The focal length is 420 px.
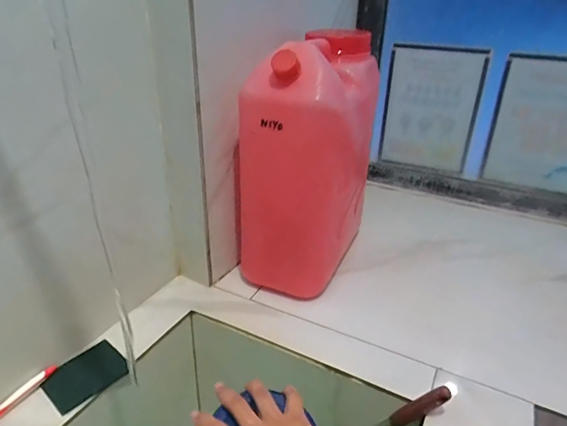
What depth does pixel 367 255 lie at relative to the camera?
2.940ft

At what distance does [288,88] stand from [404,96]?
60.8 centimetres

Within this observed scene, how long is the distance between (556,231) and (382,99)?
582 millimetres

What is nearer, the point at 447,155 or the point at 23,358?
the point at 23,358

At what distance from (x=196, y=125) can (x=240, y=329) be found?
1.100ft

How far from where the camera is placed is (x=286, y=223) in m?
0.691

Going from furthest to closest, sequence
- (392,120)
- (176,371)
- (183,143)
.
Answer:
(392,120) > (176,371) > (183,143)

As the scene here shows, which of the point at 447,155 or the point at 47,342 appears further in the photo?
the point at 447,155

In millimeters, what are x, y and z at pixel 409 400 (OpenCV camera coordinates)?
(176, 262, 588)

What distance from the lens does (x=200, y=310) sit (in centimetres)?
72.7

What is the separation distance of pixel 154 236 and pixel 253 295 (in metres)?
0.205

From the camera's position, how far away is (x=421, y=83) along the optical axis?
3.467 ft

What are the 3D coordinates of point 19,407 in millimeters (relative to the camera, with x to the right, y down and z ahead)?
(-344, 253, 546)

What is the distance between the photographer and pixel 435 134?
1100 millimetres

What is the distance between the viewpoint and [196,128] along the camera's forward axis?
648 millimetres

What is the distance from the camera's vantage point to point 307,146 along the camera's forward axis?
61.1 cm

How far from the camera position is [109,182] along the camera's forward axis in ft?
2.155

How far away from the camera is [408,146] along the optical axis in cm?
114.8

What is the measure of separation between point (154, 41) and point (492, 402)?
0.702 m

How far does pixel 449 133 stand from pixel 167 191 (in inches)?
28.98

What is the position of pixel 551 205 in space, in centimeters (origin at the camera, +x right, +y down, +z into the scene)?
(71.5, -2.0, 112.2)

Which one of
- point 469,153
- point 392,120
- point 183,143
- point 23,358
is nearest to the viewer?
point 23,358

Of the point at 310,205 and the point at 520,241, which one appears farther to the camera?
the point at 520,241
